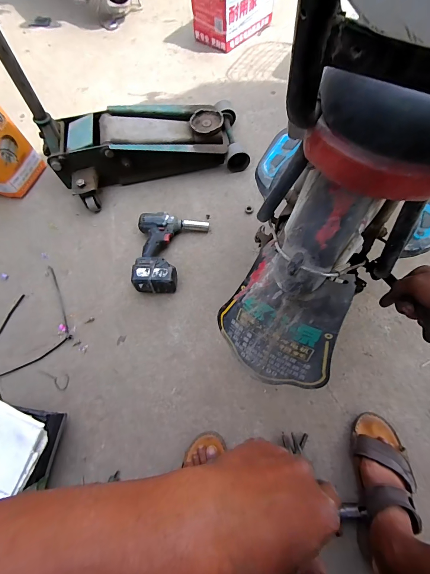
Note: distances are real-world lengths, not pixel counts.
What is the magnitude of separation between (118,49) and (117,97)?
0.343 meters

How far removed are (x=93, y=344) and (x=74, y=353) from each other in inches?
2.00

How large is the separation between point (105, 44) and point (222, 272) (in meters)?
1.187

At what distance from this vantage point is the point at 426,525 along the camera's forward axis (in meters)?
0.522

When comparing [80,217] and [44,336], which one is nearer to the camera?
[44,336]

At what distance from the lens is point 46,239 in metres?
0.834

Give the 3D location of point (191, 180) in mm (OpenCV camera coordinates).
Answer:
(-78, -352, 911)

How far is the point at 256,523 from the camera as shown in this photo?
163 mm

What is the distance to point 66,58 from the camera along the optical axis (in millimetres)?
1154

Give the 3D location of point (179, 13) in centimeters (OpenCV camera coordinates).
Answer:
(-16.6, -129.3, 130.5)

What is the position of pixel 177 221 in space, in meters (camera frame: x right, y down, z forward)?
(-0.107, -0.188, 0.796)

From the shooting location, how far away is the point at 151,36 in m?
1.189

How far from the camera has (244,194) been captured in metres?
0.890

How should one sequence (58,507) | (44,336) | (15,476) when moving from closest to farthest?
(58,507) → (15,476) → (44,336)

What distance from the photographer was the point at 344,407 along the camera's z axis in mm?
624

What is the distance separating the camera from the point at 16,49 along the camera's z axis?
1175mm

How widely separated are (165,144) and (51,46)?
889 millimetres

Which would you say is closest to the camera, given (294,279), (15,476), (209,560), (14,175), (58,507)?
(209,560)

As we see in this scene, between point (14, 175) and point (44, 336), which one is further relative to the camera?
point (14, 175)

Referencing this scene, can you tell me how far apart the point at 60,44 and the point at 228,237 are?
118.5 cm

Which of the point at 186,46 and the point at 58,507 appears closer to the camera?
the point at 58,507

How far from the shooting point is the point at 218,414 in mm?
632

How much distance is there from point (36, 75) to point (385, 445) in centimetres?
167.2
